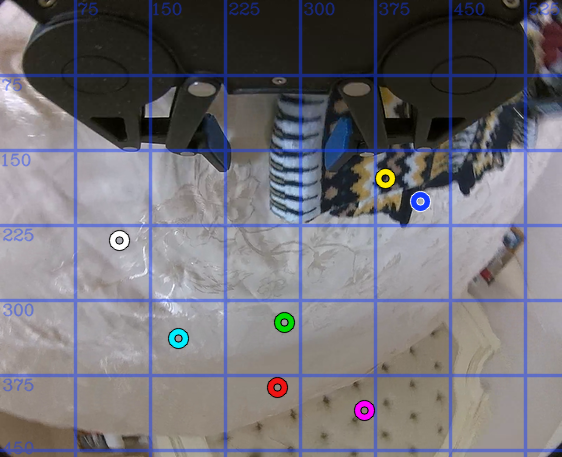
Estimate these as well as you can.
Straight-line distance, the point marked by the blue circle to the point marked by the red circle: 604 mm.
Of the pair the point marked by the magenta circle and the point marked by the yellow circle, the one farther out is the point marked by the magenta circle.
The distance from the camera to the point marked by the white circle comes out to 153 mm.
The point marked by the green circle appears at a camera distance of 357 mm.
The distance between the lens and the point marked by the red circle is 617 mm.
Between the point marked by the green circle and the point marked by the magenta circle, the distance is 925 mm.
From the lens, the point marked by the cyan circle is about 268 mm away.
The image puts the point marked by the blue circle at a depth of 294 mm.
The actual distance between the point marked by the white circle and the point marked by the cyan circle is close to 168 mm.
